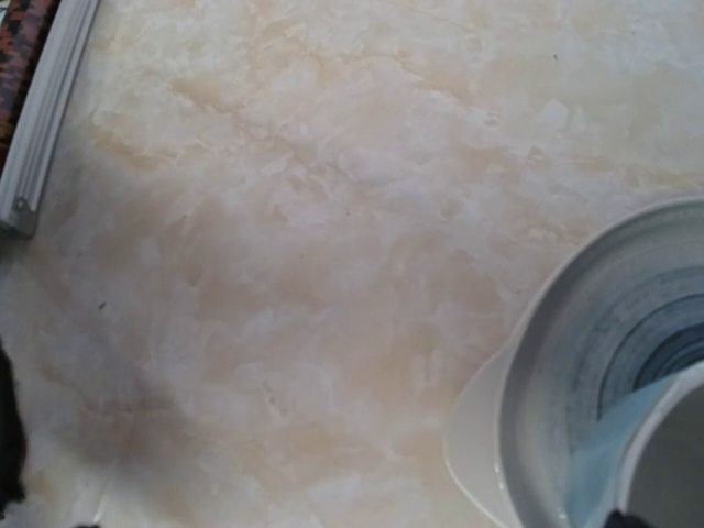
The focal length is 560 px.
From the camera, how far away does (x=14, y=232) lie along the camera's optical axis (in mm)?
302

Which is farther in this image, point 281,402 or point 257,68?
point 257,68

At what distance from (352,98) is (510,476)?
0.199 m

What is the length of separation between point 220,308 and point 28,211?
0.140 meters

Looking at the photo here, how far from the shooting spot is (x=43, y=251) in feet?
0.990

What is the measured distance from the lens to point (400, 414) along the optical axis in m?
0.234

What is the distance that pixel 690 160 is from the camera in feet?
0.793

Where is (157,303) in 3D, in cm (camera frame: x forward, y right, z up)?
(27.5, -9.5, -1.9)

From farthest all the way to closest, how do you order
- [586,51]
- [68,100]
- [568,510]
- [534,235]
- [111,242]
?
[68,100], [111,242], [586,51], [534,235], [568,510]

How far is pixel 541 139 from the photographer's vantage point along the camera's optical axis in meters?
0.260

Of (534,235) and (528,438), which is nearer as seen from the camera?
(528,438)

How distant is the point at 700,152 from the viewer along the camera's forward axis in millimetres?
241

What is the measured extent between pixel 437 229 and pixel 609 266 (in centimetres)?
7.9

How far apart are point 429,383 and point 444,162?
0.346ft

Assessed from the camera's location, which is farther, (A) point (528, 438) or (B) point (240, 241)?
(B) point (240, 241)

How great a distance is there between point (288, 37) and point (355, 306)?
166 millimetres

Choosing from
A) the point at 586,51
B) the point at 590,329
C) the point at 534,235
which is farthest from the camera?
the point at 586,51

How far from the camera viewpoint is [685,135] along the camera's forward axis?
0.805 feet

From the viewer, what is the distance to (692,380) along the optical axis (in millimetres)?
106

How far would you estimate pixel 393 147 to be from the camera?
27.5 cm

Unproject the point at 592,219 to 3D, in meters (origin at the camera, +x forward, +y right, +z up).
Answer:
(0.243, 0.112, 0.021)

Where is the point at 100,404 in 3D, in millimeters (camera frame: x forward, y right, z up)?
(264, -123, -70)

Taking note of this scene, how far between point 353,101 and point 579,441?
0.196 meters
